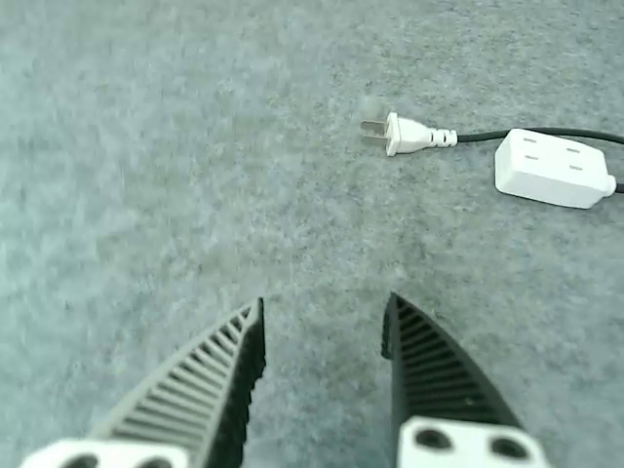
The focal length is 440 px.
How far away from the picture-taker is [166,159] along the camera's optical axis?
24.2cm

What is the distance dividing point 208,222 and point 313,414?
0.340ft

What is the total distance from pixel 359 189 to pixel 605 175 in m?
0.118

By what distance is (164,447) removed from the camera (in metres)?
0.073

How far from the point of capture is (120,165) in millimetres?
240

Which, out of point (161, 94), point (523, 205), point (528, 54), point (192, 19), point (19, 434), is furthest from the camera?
point (192, 19)

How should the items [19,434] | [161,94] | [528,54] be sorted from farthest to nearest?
[528,54] → [161,94] → [19,434]

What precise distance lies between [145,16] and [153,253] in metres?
0.210

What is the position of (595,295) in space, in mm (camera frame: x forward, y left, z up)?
(196, -127, -27)

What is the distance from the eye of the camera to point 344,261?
20.5 centimetres

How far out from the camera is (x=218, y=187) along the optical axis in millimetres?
231

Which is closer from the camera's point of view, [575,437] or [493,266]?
[575,437]

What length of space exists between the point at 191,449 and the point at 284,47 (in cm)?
28.0

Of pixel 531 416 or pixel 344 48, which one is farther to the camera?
pixel 344 48

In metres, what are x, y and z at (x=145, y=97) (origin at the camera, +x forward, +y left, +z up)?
(0.271, 0.101, 0.084)

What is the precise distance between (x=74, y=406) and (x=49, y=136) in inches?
6.26

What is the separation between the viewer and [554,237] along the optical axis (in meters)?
0.213

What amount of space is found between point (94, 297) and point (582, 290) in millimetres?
217

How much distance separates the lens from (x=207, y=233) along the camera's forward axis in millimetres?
215

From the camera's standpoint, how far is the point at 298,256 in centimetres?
20.7

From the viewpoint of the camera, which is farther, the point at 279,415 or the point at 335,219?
the point at 335,219

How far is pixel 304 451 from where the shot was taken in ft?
0.530

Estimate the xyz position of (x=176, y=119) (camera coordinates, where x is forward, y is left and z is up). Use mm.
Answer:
(260, 78, 68)
